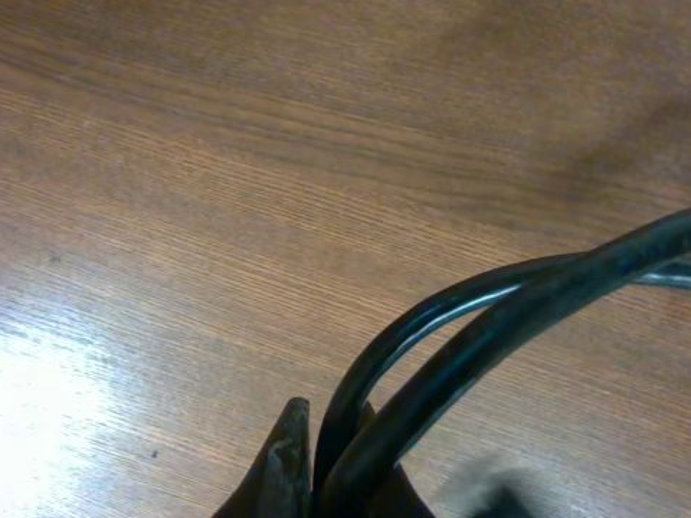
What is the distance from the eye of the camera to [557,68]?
0.233 m

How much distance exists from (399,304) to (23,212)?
222 millimetres

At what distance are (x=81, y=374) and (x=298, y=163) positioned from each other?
0.176 meters

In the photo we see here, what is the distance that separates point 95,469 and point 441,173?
0.260 m

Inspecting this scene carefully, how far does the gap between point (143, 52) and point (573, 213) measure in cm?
24.4

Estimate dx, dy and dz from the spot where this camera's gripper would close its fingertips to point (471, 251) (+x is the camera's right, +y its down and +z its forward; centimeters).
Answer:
(6.7, -3.8, 14.6)

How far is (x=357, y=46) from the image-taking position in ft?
0.795

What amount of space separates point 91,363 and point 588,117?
0.983 ft

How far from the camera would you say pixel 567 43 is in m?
0.232

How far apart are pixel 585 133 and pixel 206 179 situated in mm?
197

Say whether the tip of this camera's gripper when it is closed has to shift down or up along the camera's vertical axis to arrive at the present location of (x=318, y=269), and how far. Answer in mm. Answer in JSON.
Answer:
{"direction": "up", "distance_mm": 28}

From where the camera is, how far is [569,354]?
23.9cm

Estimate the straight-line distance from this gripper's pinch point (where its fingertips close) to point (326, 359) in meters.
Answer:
0.159

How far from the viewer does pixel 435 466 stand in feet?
0.817

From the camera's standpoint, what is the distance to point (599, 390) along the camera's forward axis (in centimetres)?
23.8

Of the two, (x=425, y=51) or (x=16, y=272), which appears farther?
(x=16, y=272)

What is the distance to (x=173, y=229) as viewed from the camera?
0.844 ft

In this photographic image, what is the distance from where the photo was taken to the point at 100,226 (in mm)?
262

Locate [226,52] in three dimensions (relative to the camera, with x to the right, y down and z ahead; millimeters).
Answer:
(-64, -111, 250)

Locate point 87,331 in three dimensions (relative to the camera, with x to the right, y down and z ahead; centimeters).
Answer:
(-14.9, 4.2, 26.6)

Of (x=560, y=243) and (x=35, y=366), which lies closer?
(x=560, y=243)

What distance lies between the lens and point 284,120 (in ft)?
0.814

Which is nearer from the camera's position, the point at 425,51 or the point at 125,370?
the point at 425,51

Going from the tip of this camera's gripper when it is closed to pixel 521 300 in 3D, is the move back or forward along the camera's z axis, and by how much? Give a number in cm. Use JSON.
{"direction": "back", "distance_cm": 2.0}

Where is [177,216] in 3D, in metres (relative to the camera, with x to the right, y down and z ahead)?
(-0.093, -0.023, 0.257)
